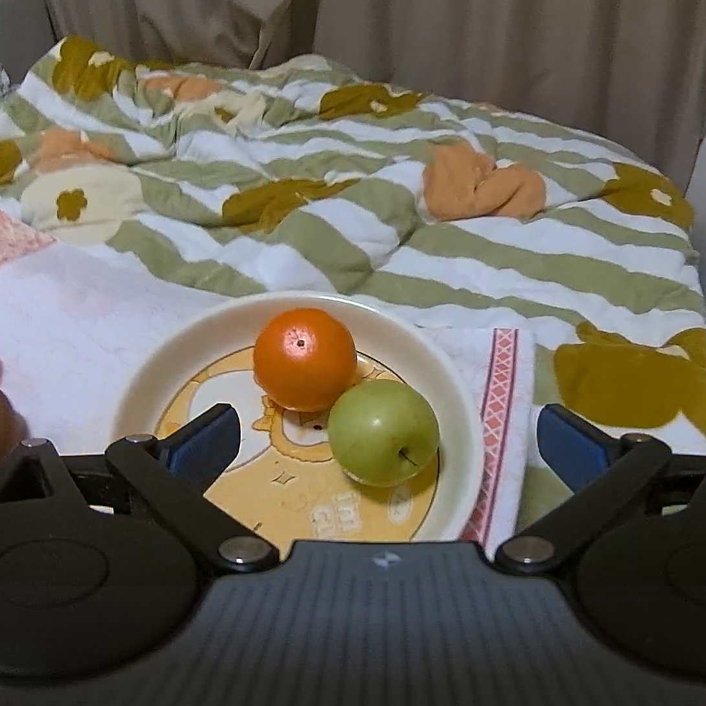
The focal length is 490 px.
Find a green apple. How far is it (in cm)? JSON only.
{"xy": [383, 429], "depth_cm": 21.8}
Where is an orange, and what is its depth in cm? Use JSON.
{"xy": [304, 353], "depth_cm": 25.1}
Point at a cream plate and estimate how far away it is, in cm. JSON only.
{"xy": [282, 485], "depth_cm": 23.9}
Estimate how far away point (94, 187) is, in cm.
73.4
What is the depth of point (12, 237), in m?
0.415
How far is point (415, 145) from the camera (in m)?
0.894
